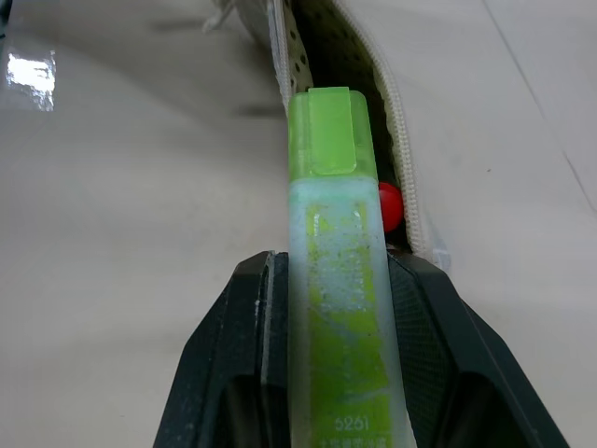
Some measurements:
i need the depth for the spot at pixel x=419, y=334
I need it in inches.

Roughly 2.7 inches

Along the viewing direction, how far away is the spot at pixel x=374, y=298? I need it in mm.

Roughly 84 millimeters

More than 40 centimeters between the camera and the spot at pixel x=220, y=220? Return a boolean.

False

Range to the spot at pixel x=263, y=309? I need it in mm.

Roughly 70 millimeters

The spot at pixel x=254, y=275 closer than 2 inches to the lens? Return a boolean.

False

